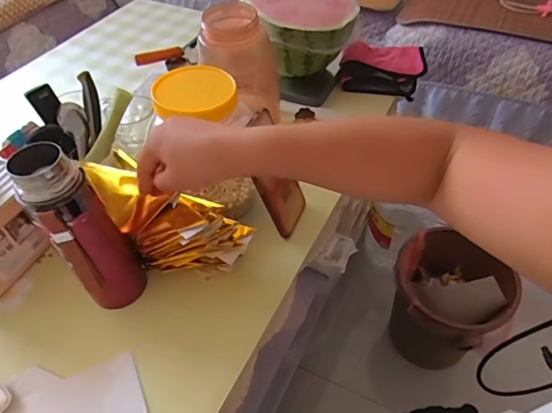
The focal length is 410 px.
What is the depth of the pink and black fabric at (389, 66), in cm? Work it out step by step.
Endpoints: (340, 61), (425, 73)
True size ~ 17.2 cm
Apparent size = sqrt((425 - 340)**2 + (73 - 61)**2) = 86 px
Distance = focal length * true size / apparent size = 410 * 17.2 / 86 = 82.0 cm
